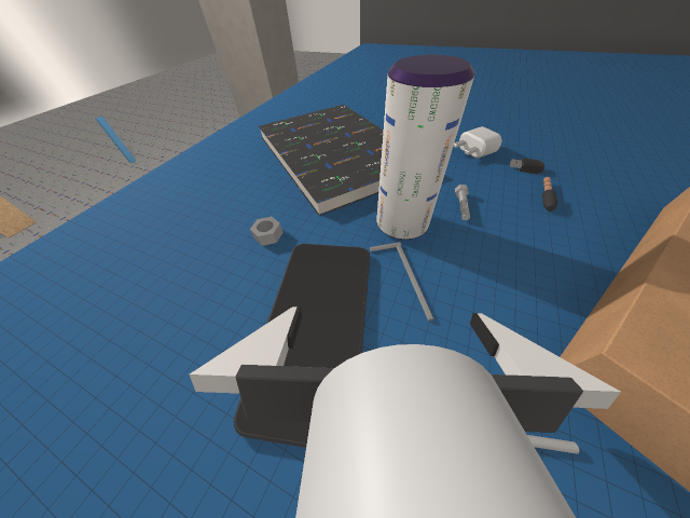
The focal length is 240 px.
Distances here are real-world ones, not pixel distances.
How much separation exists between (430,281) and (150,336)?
0.753 ft

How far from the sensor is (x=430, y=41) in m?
0.734

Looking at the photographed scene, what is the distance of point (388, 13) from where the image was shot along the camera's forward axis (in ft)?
2.388

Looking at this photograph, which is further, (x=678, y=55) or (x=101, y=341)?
(x=678, y=55)

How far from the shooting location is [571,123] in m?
0.379

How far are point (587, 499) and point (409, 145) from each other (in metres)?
0.219

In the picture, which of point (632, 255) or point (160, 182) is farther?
point (160, 182)

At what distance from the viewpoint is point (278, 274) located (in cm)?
22.0

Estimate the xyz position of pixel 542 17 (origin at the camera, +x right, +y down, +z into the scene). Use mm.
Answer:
(503, -613, 615)

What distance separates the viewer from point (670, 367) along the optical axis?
11.5 cm

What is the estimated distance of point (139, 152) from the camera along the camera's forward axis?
6.786 feet

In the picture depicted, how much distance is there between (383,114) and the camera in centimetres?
43.3

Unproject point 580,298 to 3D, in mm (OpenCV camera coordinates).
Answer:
(187, 31, 192)

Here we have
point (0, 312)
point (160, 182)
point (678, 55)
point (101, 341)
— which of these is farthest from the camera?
point (678, 55)

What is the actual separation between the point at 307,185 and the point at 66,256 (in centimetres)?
25.6

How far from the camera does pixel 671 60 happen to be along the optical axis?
0.549 m

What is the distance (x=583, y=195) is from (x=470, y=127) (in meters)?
0.192
